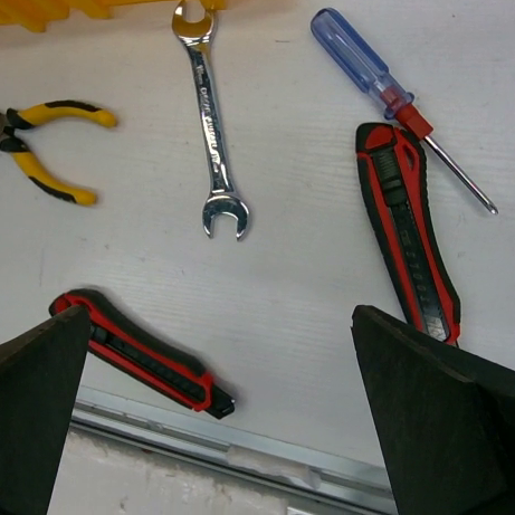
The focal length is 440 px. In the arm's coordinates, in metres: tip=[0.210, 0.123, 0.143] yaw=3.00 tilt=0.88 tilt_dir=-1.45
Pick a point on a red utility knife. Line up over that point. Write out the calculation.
Red utility knife: pixel (391, 154)
Going straight down, the gripper lands at: (289, 282)
Offset right in the image: about 0.064 m
Offset up in the image: about 0.079 m
Image right, in the arm's axes = (cos(yaw), sin(yaw)) = (cos(3.00), sin(3.00)) = (-0.990, 0.141)
Image up, in the arm's axes = (-sin(yaw), cos(yaw)) = (-0.141, -0.990)
Move = offset right * image right + offset up * image up = 0.064 * (-0.990, 0.141) + 0.079 * (-0.141, -0.990) = (-0.074, -0.069) m
Target = tip + move = (0.210, 0.123) + (-0.074, -0.069) = (0.136, 0.054) m
Distance to move = sqrt((-0.074)^2 + (-0.069)^2) = 0.101 m
Lined up to begin with (within 0.02 m)? 0.101 >= 0.02, so no
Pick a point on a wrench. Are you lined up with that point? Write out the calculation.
Wrench: pixel (194, 35)
Going straight down, the gripper lands at: (289, 282)
Offset right in the image: about -0.064 m
Offset up in the image: about 0.173 m
Image right, in the arm's axes = (cos(yaw), sin(yaw)) = (cos(3.00), sin(3.00)) = (-0.990, 0.141)
Image up, in the arm's axes = (-sin(yaw), cos(yaw)) = (-0.141, -0.990)
Move = offset right * image right + offset up * image up = -0.064 * (-0.990, 0.141) + 0.173 * (-0.141, -0.990) = (0.039, -0.180) m
Target = tip + move = (0.210, 0.123) + (0.039, -0.180) = (0.249, -0.057) m
Distance to move = sqrt(0.039^2 + (-0.180)^2) = 0.184 m
Lined up (within 0.02 m)? 0.184 >= 0.02, so no
